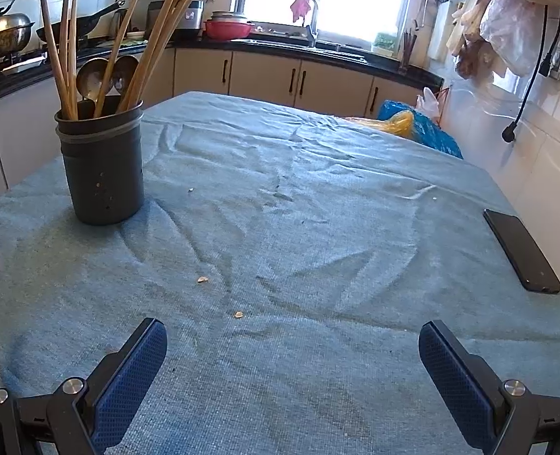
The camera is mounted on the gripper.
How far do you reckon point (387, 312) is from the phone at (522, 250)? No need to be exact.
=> about 26 centimetres
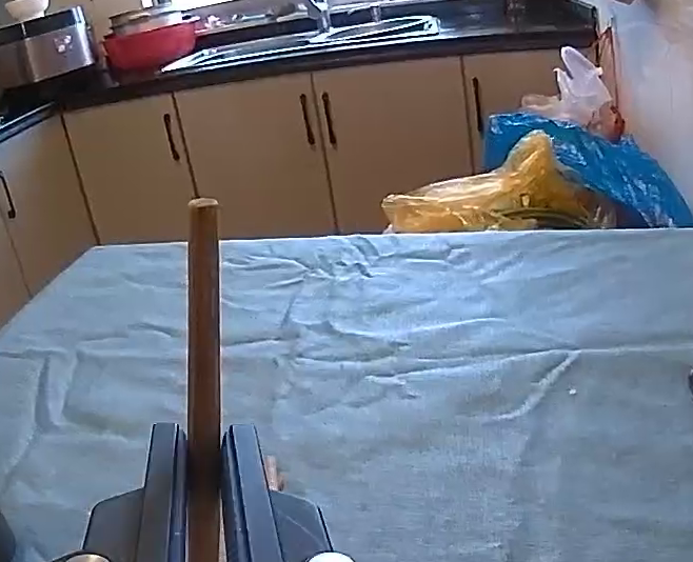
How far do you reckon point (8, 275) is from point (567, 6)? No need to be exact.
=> about 162 centimetres
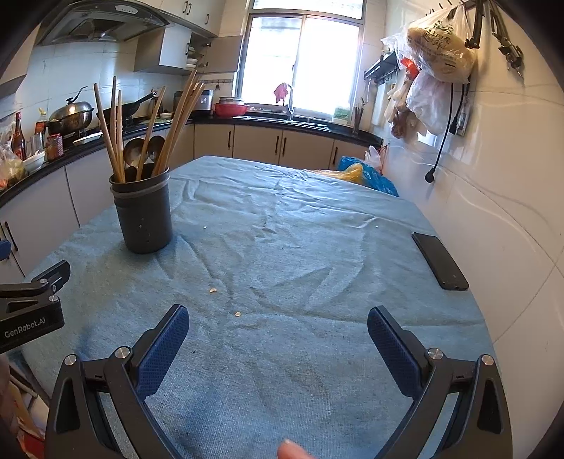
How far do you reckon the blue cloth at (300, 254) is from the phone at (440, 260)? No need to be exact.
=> about 28 centimetres
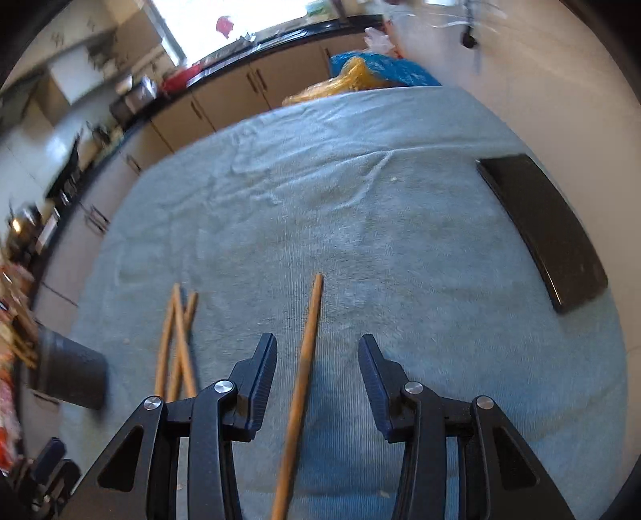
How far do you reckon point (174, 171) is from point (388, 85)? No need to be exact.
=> about 65 centimetres
